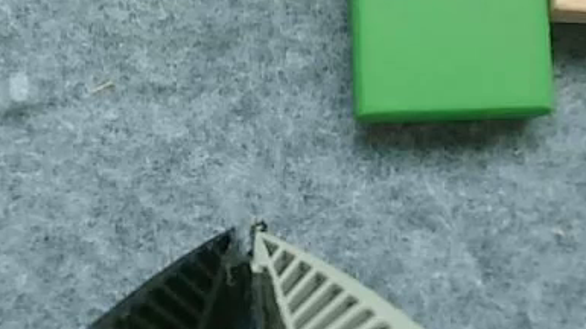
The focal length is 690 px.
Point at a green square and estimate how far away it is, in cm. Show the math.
Pixel: (452, 25)
Edges: (351, 29), (550, 20)
Apparent span = sqrt((550 - 351)^2 + (29 - 20)^2) = 199 px
Real span ≈ 3.5 cm
Distance from the camera = focal length * real span / apparent span = 690 * 3.5 / 199 = 12.1 cm
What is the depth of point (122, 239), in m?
0.14
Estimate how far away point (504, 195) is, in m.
0.13
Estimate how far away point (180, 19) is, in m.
0.14
